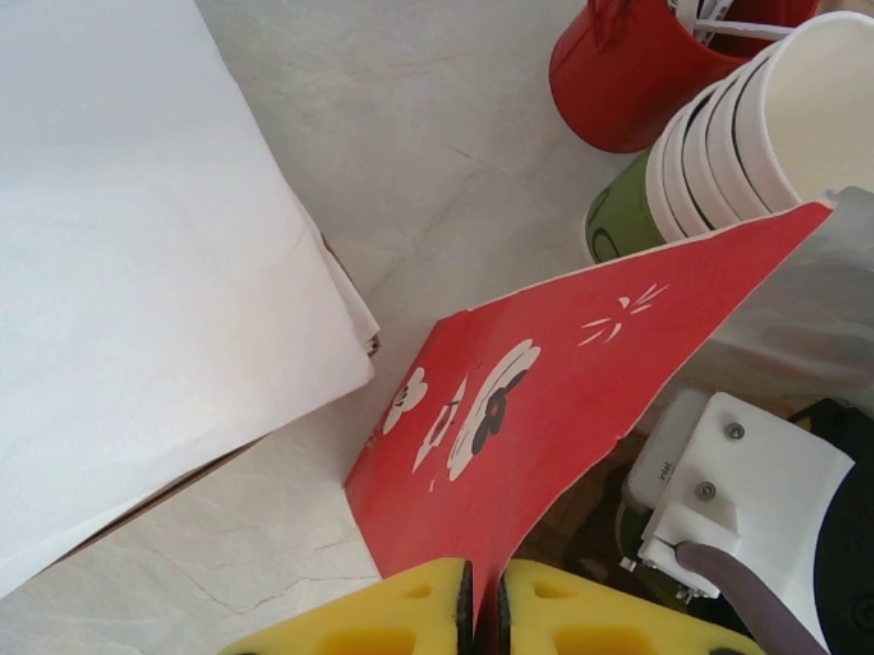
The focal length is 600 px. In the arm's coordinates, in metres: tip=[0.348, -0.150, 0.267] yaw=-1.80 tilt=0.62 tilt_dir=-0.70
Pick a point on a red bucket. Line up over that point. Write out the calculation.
Red bucket: at (627, 66)
Where the gripper would land: (429, 543)
Gap right in the image ≈ 0.134 m
Gap up in the image ≈ 0.206 m
Image right, in the arm's axes = (cos(yaw), sin(yaw)) = (cos(-1.80), sin(-1.80)) = (-0.227, -0.974)
Image up, in the arm's axes = (-sin(yaw), cos(yaw)) = (0.974, -0.227)
Move = gap right × image right + gap up × image up = 0.134 × (-0.227, -0.974) + 0.206 × (0.974, -0.227) = (0.170, -0.177) m
Goal = tip + move = (0.348, -0.150) + (0.170, -0.177) = (0.518, -0.327) m
Distance to move = √(0.170² + (-0.177)²) = 0.245 m
Lined up to begin with (within 0.02 m)? 0.245 ≥ 0.02, so no
